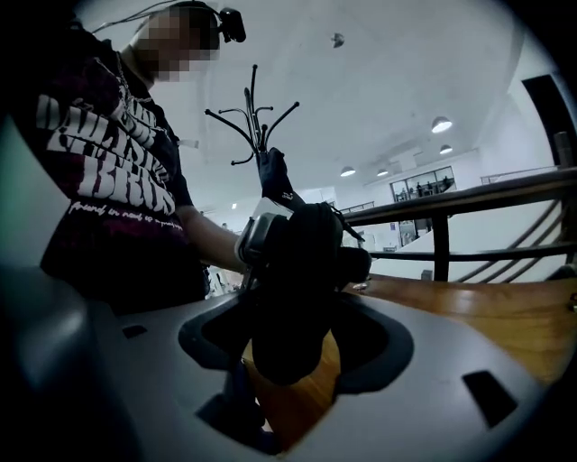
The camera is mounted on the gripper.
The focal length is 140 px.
Verify: the spot at pixel x=367, y=130 has smaller depth from the camera than the spot at pixel x=269, y=180. (Y/N)
Answer: N
Report the point-to-point distance between the spot at pixel x=293, y=135 and the spot at pixel x=269, y=180. Round it.
Answer: About 3.9m
Say which is more distant from the camera: the spot at pixel x=284, y=205 or the spot at pixel x=333, y=105.
Answer: The spot at pixel x=333, y=105
Report the depth value at the spot at pixel x=310, y=120. Round it.
Answer: About 3.0m
What distance separates the spot at pixel x=293, y=135 from the camera? Round it.
Answer: About 3.4m
Work out how far the spot at pixel x=358, y=141 is from the camera's viewpoint. Round it.
Answer: About 3.9m
So how far is the spot at pixel x=284, y=205 from the spot at pixel x=333, y=105? Round it.
Answer: About 3.7m
What distance separates the spot at pixel x=358, y=141 from the spot at pixel x=367, y=130? Round it.
Answer: About 0.5m
